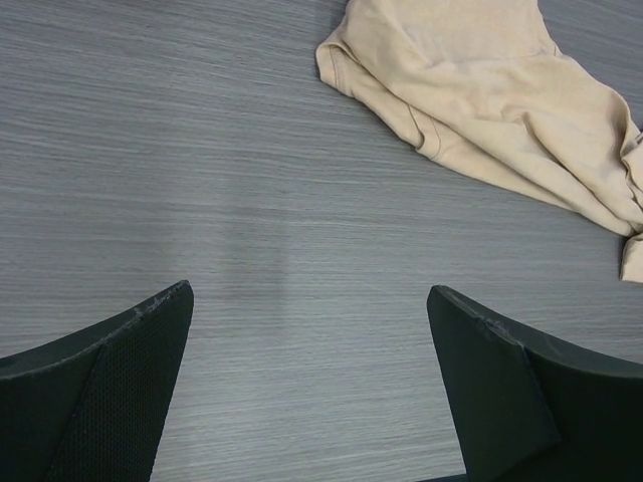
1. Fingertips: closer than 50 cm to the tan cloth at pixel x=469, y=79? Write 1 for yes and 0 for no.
1
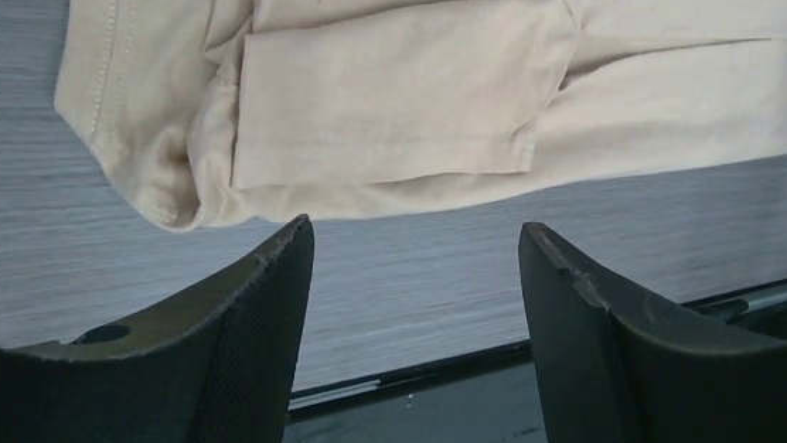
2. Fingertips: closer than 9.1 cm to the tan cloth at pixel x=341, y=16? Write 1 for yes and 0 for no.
0
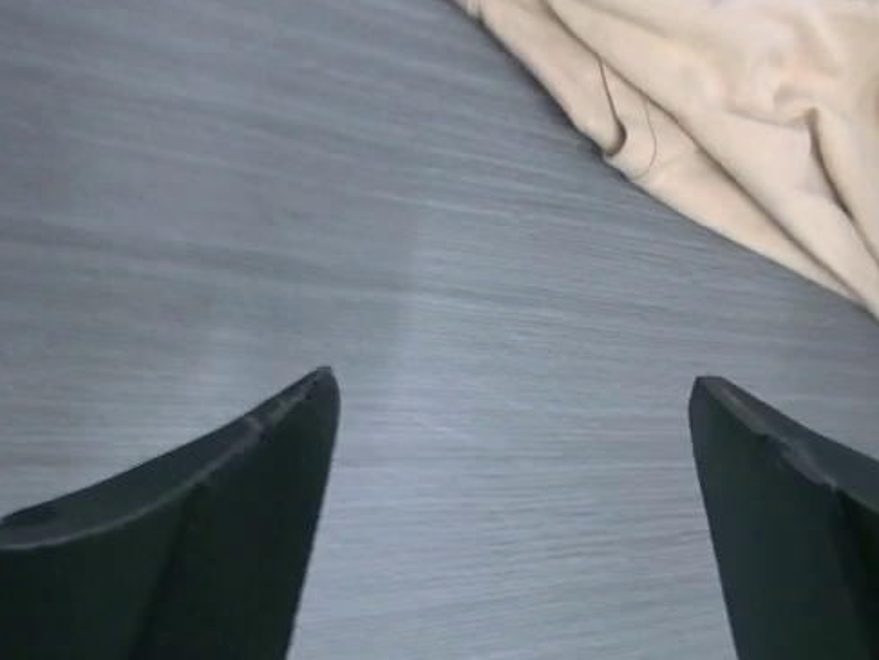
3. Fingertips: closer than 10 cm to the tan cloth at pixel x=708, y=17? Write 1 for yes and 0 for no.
0
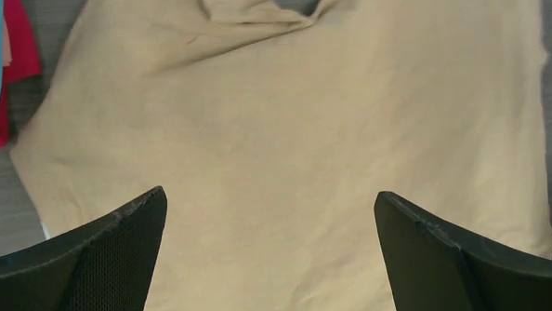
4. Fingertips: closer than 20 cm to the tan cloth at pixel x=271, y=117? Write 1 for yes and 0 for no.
0
